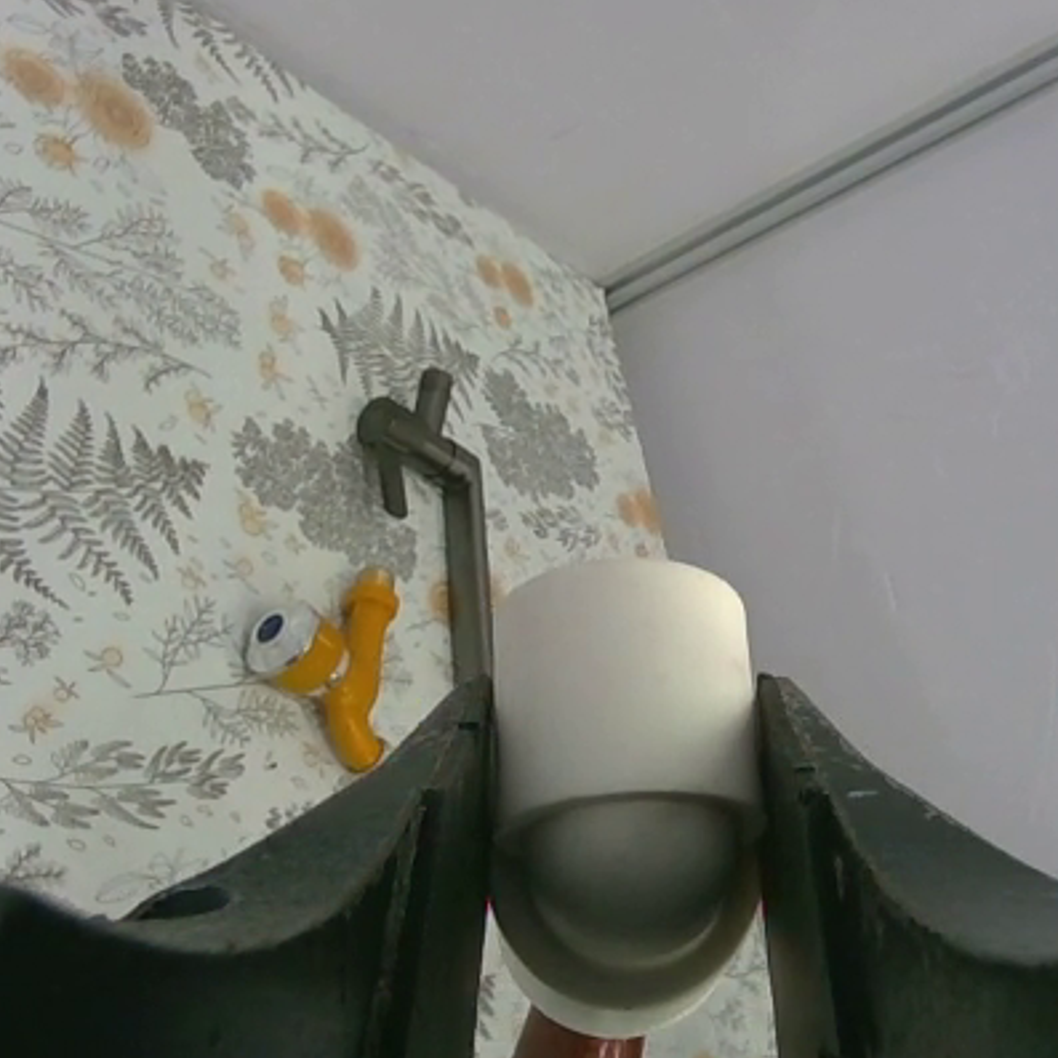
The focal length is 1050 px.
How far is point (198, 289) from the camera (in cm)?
53.2
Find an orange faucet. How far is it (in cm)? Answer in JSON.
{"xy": [323, 662], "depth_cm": 47.5}
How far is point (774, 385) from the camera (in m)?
0.94
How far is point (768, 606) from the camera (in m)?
0.91
